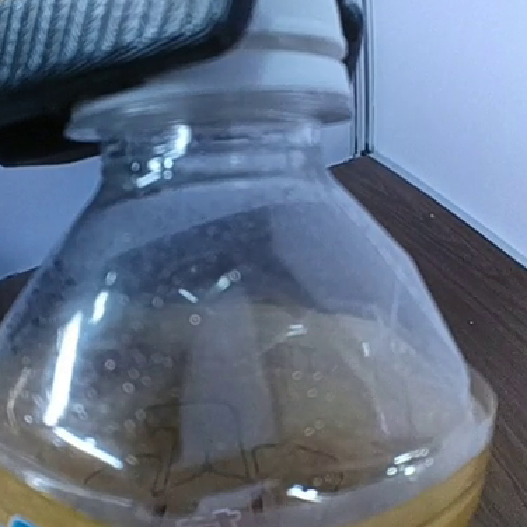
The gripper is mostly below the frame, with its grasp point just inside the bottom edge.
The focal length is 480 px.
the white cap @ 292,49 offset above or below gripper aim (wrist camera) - up: 89 millimetres
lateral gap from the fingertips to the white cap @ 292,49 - right: 7 millimetres
